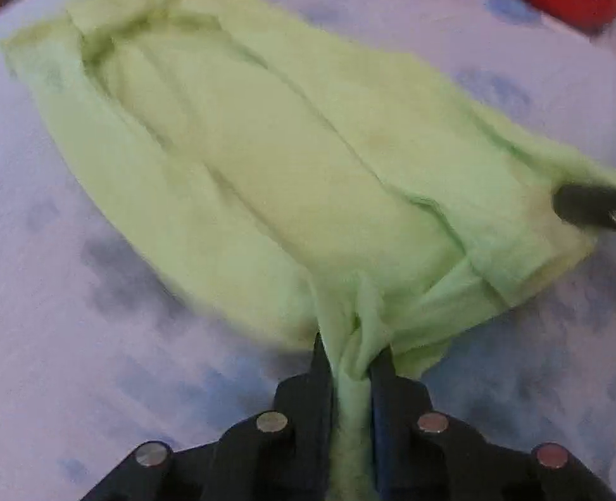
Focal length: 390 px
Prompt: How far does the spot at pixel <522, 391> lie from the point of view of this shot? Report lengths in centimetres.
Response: About 14.9 centimetres.

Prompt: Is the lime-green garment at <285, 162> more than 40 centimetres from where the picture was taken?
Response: No.

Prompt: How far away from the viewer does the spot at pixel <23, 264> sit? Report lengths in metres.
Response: About 0.187 metres.

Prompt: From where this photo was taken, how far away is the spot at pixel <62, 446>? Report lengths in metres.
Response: About 0.140 metres.

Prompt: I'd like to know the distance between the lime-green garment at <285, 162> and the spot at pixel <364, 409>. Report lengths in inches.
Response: About 5.4 inches.

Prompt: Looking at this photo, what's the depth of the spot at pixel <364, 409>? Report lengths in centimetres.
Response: About 9.5 centimetres.

